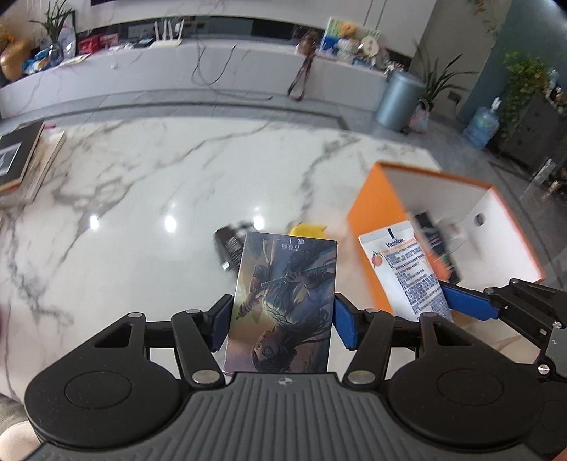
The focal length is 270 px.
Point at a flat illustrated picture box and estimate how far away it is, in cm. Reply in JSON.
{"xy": [281, 304], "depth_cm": 13.4}
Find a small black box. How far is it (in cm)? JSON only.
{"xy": [228, 250], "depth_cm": 32.0}
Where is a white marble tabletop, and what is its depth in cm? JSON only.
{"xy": [149, 198], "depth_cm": 36.8}
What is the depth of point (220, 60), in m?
1.327
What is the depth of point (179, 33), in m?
1.243
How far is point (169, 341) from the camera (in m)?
0.089
